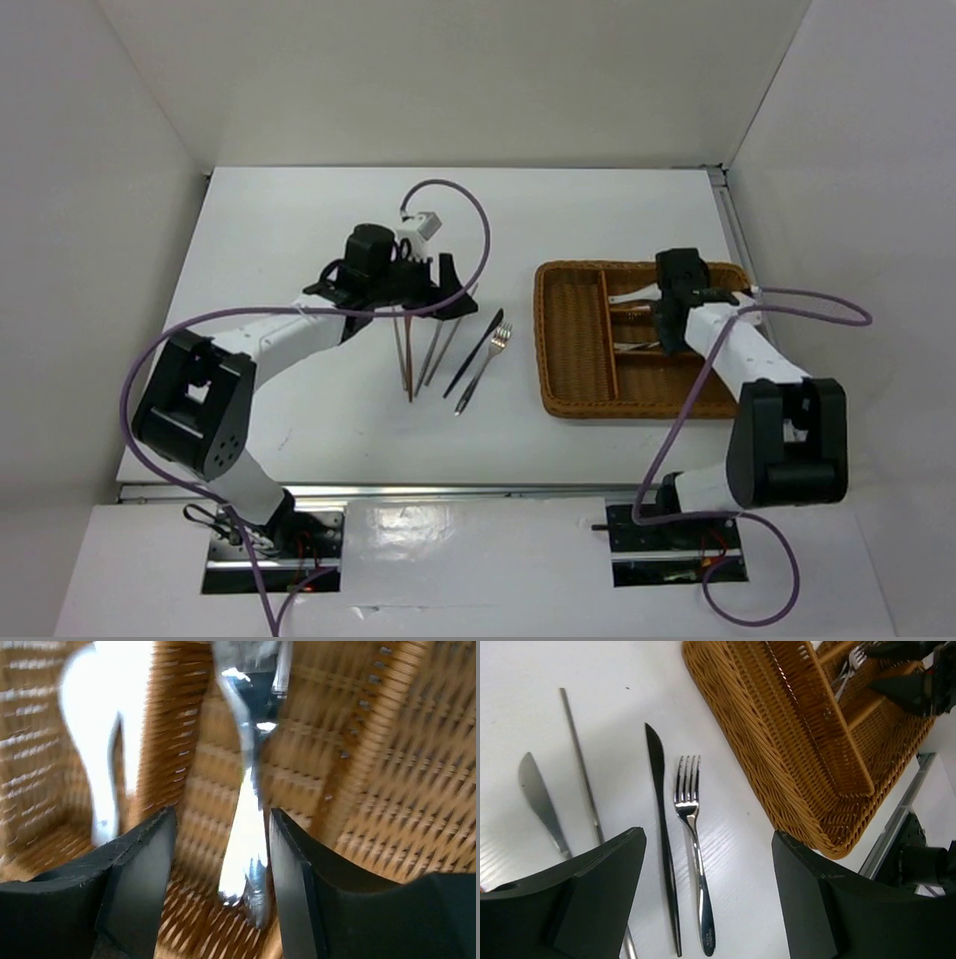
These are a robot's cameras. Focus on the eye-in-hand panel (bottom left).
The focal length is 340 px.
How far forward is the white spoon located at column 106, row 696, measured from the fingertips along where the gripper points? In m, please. roughly 0.07 m
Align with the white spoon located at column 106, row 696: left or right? left
